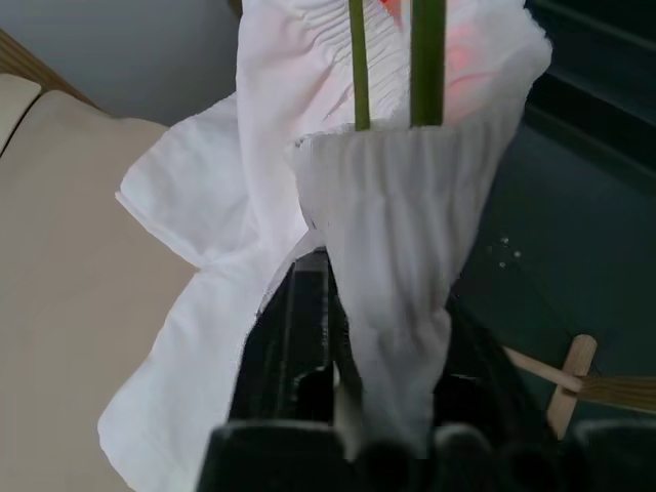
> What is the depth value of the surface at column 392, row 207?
~6.8cm.
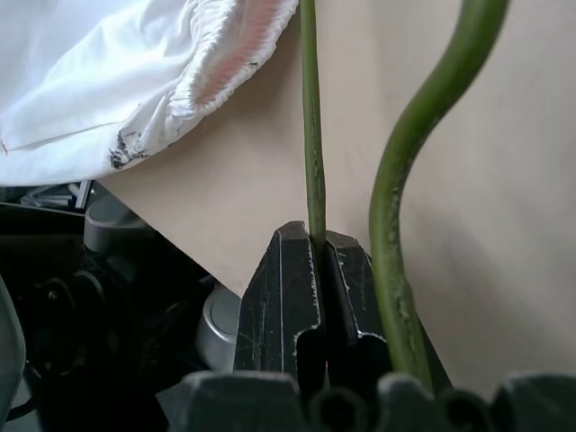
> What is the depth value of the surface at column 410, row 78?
~11.3cm.
